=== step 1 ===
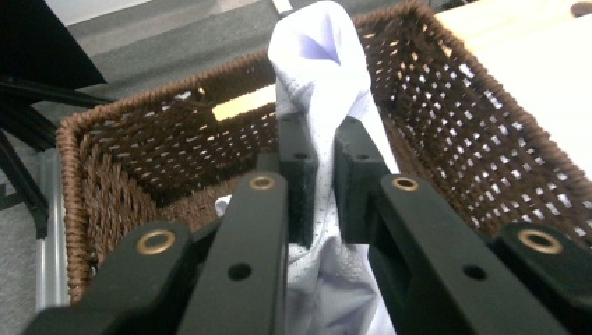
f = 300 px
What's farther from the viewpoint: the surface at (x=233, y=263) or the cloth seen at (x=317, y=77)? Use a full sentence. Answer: Between the surface at (x=233, y=263) and the cloth seen at (x=317, y=77), the greater distance from the camera belongs to the cloth seen at (x=317, y=77).
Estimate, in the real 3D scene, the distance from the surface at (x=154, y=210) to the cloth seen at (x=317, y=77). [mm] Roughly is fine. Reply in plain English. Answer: Straight-line distance, the surface at (x=154, y=210) to the cloth seen at (x=317, y=77): 221 millimetres.
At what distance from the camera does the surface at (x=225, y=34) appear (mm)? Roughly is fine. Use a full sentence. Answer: The camera sees the surface at (x=225, y=34) at a depth of 1348 millimetres.
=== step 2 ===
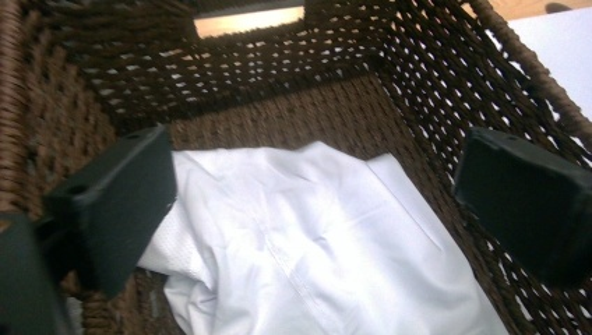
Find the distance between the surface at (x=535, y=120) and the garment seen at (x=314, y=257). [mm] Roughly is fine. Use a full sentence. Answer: A straight line from the surface at (x=535, y=120) to the garment seen at (x=314, y=257) would be 157 millimetres long.
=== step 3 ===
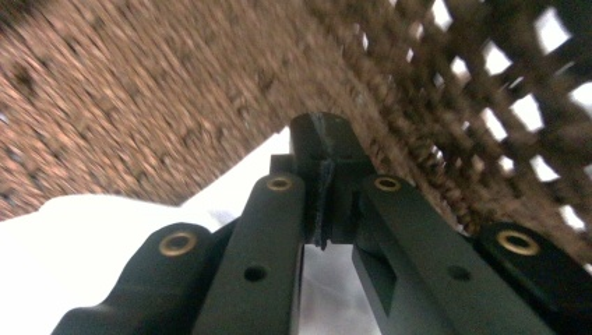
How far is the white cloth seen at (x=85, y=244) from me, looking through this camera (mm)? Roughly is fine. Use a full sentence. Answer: The distance between the lens and the white cloth seen at (x=85, y=244) is 105 millimetres.
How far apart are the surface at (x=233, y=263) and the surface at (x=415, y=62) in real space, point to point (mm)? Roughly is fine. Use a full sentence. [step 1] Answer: Measured in 3D, the distance from the surface at (x=233, y=263) to the surface at (x=415, y=62) is 241 millimetres.
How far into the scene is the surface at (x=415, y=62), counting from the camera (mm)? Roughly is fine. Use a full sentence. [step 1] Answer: Looking through the camera, the surface at (x=415, y=62) is about 244 millimetres away.
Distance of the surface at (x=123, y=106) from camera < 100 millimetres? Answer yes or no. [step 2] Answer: No
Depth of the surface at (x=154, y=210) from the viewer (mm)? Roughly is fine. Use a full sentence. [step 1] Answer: Looking through the camera, the surface at (x=154, y=210) is about 265 millimetres away.
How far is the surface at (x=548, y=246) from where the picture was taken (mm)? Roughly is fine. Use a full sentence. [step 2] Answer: Looking through the camera, the surface at (x=548, y=246) is about 64 millimetres away.
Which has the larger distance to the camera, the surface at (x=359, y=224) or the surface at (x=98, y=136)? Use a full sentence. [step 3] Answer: Between the surface at (x=359, y=224) and the surface at (x=98, y=136), the one lying at greater depth is the surface at (x=98, y=136).
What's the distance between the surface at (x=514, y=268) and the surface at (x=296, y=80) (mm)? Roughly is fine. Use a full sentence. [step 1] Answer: The straight-line distance between the surface at (x=514, y=268) and the surface at (x=296, y=80) is 79 millimetres.
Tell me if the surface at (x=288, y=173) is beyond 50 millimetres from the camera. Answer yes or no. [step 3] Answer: Yes
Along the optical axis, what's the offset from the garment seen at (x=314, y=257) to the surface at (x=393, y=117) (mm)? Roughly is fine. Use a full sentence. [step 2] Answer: Measured from the camera, the surface at (x=393, y=117) sits behind the garment seen at (x=314, y=257) by 77 millimetres.
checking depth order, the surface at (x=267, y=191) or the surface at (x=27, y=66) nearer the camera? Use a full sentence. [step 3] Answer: Out of the surface at (x=267, y=191) and the surface at (x=27, y=66), closest to the camera is the surface at (x=267, y=191).
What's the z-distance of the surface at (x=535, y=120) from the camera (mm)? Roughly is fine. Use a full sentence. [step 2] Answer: Along the camera's viewing axis, the surface at (x=535, y=120) is 173 millimetres out.
